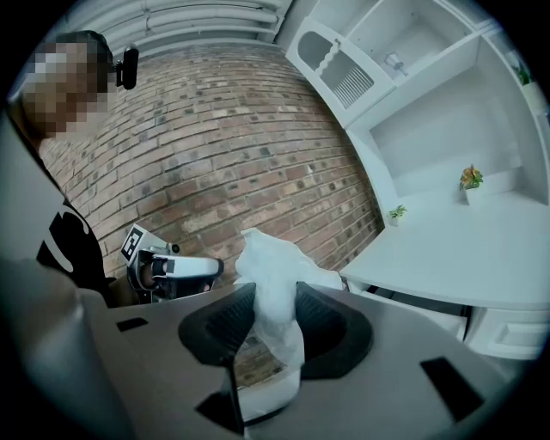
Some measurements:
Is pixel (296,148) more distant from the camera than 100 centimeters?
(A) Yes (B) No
(B)

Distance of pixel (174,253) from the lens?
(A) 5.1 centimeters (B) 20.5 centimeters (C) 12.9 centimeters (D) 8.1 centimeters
(B)

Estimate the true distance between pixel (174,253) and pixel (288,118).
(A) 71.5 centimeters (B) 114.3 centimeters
(A)

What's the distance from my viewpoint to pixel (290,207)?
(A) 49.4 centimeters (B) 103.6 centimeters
(A)

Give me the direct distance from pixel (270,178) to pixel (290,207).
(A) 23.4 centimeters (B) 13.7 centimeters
(B)

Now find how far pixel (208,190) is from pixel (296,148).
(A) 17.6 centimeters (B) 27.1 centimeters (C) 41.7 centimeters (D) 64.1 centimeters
(C)

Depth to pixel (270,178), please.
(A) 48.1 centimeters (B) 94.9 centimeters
(A)

